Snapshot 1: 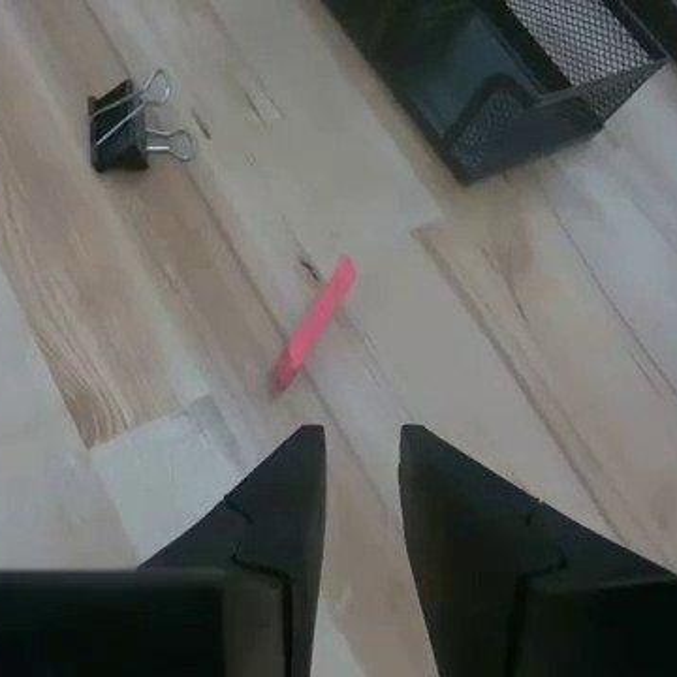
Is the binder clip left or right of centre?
left
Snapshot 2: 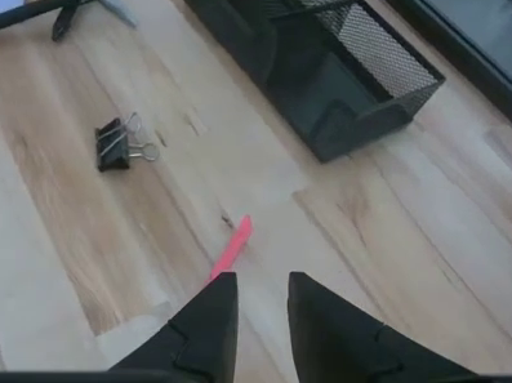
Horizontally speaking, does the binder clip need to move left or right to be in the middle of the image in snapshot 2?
right
